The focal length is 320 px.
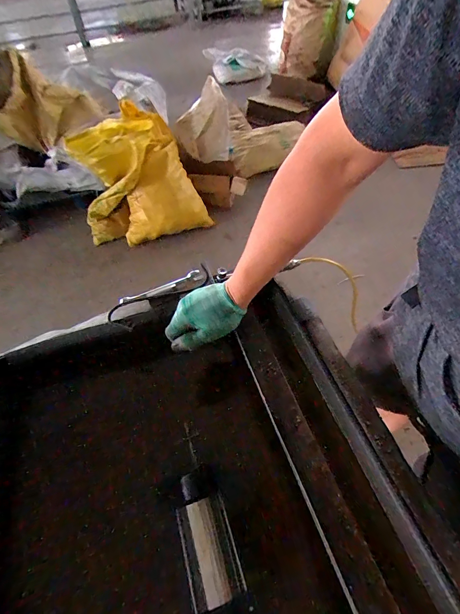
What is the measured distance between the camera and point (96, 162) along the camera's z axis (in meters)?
1.413

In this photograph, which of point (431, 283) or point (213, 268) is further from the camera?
point (213, 268)

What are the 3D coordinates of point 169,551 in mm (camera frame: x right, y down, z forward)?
(-110, 443, 573)

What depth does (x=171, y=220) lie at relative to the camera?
172.0 centimetres

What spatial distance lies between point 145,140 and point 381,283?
132.4cm

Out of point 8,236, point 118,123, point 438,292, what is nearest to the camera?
point 438,292

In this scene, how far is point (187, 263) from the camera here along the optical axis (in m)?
1.955

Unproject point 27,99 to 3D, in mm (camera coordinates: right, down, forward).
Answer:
(-914, -935, 1426)

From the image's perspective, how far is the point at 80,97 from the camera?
5.290ft

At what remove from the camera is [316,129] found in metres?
0.345

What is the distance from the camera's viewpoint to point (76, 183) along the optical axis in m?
1.721

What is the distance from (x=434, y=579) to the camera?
35.4 centimetres

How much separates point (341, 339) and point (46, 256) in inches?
66.83

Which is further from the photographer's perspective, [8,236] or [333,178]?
[8,236]

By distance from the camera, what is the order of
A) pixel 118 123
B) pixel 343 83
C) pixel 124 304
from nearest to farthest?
1. pixel 343 83
2. pixel 124 304
3. pixel 118 123

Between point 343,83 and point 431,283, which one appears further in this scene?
point 431,283

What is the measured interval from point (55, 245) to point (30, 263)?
178 mm

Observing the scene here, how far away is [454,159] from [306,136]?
0.499ft

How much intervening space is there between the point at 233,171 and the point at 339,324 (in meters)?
1.146

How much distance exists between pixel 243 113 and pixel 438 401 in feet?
8.671

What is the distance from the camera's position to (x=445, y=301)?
0.341 m

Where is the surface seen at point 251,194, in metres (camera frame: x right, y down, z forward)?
(0.130, -0.686, 1.924)

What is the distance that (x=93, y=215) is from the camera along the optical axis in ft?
5.633
